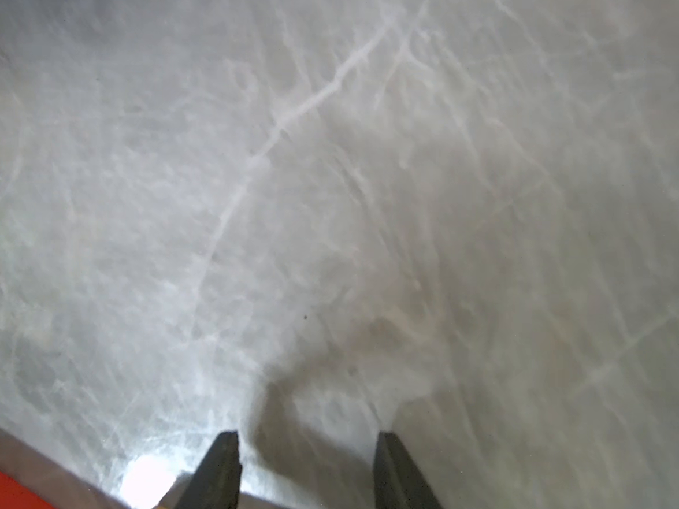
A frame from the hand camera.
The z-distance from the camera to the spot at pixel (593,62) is 97 millimeters.
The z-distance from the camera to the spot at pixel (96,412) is 109 millimeters.
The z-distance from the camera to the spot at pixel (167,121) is 106 millimeters.
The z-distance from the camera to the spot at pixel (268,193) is 104 millimeters.
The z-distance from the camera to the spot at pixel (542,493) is 100 millimeters.
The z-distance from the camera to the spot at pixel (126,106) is 107 millimeters.
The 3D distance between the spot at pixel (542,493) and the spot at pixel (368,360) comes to 49 millimeters.
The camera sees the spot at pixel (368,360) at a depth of 103 millimeters.
